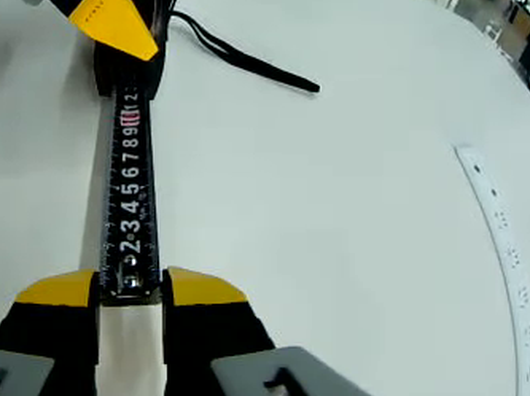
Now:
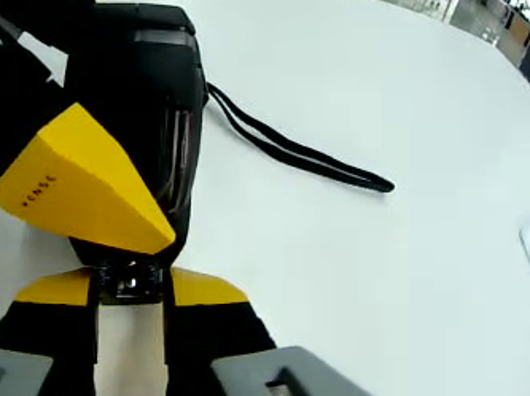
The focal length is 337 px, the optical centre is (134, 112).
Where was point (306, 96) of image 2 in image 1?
[259, 27]
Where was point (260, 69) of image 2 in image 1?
[226, 9]
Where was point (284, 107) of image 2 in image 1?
[239, 32]
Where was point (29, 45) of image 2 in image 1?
out of view
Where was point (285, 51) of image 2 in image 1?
[249, 0]
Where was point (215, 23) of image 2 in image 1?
out of view
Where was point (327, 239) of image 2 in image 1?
[260, 104]
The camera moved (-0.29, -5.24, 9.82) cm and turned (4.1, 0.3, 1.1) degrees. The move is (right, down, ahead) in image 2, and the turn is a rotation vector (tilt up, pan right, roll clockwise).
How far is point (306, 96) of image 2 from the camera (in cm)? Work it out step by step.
Match in image 1: (259, 27)
Lens distortion: too large to triangulate
Depth by eye ≈ 22.0 cm
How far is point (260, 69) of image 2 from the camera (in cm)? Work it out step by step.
Match in image 1: (226, 9)
Lens distortion: too large to triangulate
Depth by eye ≈ 24.0 cm
